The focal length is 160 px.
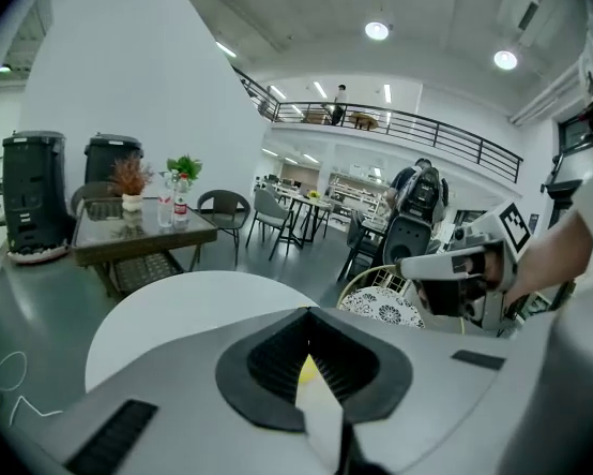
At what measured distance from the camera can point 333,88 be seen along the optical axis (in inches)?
171.61

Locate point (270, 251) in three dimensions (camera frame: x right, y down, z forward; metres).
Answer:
(-0.370, 0.198, 2.267)

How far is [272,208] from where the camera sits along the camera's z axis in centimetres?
183.9

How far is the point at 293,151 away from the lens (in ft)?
17.104

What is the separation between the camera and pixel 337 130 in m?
4.048

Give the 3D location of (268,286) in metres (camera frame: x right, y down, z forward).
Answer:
(-0.082, 0.143, 0.457)

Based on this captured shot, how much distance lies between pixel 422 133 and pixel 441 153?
97.2 cm

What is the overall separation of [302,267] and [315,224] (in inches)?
44.99

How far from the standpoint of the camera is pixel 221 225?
162.5 cm

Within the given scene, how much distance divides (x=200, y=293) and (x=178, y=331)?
0.118m

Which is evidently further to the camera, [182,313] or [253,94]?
[253,94]

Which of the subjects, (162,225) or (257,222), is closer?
(162,225)

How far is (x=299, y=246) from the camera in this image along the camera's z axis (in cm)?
268.3

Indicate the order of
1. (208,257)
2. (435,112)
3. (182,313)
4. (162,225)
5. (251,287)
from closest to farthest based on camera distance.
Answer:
(182,313), (251,287), (162,225), (208,257), (435,112)

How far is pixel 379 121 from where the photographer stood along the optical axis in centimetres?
392.3

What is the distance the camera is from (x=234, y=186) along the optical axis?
320.8 centimetres

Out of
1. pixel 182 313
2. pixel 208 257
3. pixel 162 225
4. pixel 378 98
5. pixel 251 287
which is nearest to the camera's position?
pixel 182 313

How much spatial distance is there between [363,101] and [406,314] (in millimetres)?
6711

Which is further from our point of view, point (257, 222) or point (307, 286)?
point (257, 222)

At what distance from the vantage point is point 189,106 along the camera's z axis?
1.816 m

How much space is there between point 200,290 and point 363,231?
1751mm

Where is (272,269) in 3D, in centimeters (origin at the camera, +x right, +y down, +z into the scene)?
(-28.2, 37.7, 186.9)

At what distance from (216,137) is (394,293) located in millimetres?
3287
